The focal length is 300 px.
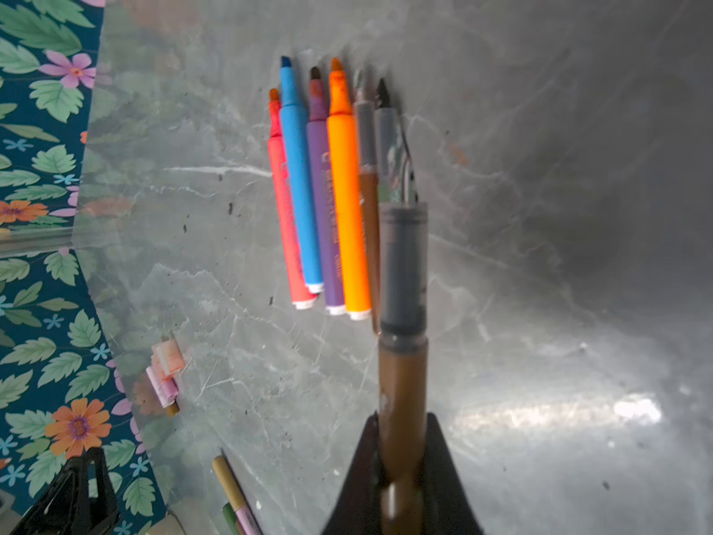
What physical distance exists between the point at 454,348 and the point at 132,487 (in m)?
0.881

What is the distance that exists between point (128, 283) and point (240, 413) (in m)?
0.315

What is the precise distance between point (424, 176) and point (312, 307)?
0.118m

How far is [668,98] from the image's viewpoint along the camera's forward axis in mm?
75

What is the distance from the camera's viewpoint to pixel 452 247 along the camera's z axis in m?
0.130

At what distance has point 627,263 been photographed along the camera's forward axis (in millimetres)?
89

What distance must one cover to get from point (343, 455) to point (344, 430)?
21 mm

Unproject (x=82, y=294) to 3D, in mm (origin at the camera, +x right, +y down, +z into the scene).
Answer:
(-615, 55, 787)

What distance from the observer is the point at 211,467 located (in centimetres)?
43.2

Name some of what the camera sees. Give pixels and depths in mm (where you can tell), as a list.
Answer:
- brown-barrelled pen [403, 371]
- slim bright pens [317, 199]: 163 mm

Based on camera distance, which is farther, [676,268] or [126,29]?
[126,29]

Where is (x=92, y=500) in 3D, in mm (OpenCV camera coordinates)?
(-325, 271, 439)

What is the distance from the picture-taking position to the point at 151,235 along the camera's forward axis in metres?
0.400

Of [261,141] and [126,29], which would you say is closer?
[261,141]

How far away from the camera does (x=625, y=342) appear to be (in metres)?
0.094

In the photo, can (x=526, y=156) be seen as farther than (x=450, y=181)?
No

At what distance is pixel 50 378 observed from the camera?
28.29 inches

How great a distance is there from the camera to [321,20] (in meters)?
0.156
